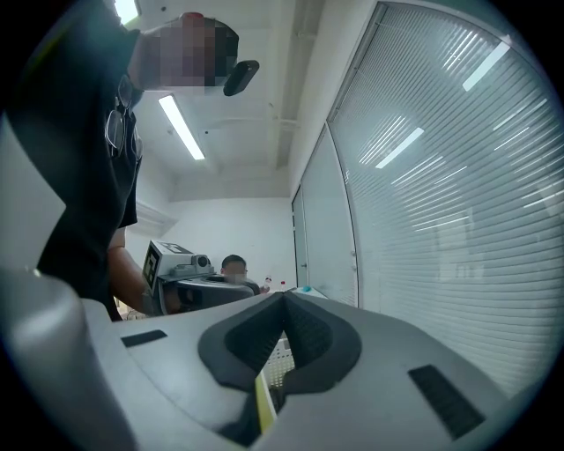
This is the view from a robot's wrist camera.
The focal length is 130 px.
From the camera's point of view, is the point at column 168, row 169 or the point at column 308, row 255 farther away?
the point at column 168, row 169

Please estimate how far the point at column 168, row 169 lies from the point at column 404, row 252.
4.06 metres

which one closer to camera, the point at column 269, row 234 or the point at column 181, row 129?
the point at column 181, row 129

How do the point at column 341, row 146 and the point at column 404, row 252 compare, which is closer to the camera?
the point at column 404, row 252

From where this photo was taken, how far away is the point at column 180, row 160?
2.40 metres

Say how far the point at column 308, row 255 is from the point at column 341, row 146.
1.31 metres

I'm wondering how far the point at column 180, row 160 is from the point at column 269, row 234.
2.65 metres

